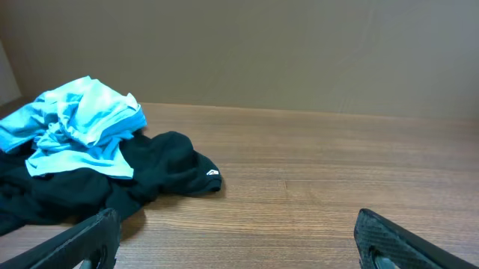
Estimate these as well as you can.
Operator: How far are the tips of the gripper jaws from the black garment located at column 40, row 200? Round it.
Robot: 29 cm from the fingertips.
Operator: In the left-right direction, how far is the blue cloth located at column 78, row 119 from the fingers? Round it.
Robot: It's 22 cm left.
Operator: the depth at the blue cloth? Round it.
Robot: Roughly 34 cm.
